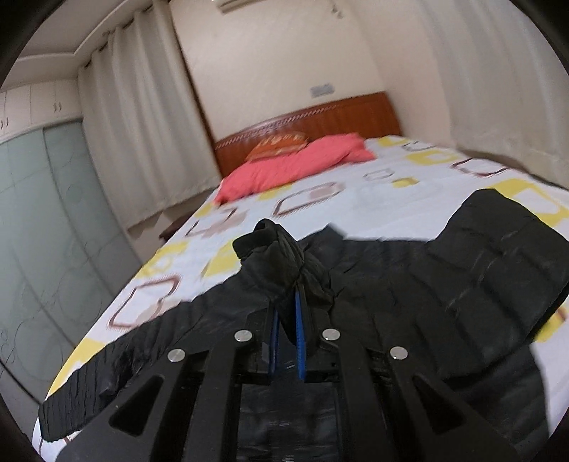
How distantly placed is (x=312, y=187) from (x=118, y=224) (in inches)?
78.79

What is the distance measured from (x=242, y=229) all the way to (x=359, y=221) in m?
0.374

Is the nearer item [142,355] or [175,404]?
[175,404]

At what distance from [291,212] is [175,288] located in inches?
16.07

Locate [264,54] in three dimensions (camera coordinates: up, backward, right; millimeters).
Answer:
(1326, -1136, -171)

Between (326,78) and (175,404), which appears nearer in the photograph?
(175,404)

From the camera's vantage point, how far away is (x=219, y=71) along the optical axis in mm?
1200

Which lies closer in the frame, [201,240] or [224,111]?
[201,240]

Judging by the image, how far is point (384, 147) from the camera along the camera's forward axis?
3.578 feet

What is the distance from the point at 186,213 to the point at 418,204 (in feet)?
5.605

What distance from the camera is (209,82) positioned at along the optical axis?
4.080 feet

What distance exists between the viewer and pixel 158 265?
0.683 m

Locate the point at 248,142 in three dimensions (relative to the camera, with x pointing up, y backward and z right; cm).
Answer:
(69.3, -143.1, -28.5)

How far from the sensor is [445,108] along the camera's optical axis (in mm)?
611

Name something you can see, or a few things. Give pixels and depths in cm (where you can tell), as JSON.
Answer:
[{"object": "pink quilt", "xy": [295, 164], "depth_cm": 104.3}, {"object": "bunched black sleeve cuff", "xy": [274, 256]}, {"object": "wooden headboard", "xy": [320, 117], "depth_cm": 131.0}, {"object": "orange pillow", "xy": [281, 142], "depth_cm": 112.2}]

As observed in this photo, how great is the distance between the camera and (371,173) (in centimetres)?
76.1

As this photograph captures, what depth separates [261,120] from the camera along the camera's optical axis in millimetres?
1390

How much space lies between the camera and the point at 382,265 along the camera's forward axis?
291mm
